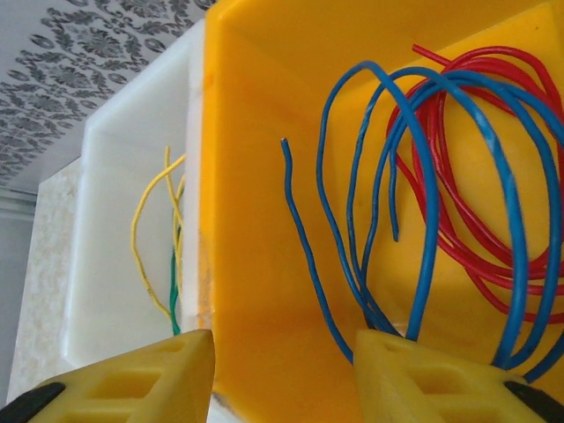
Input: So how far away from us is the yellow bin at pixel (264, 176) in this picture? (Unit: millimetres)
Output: 132
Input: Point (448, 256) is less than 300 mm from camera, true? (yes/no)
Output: Yes.
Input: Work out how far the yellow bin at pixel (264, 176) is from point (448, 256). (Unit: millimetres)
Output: 78
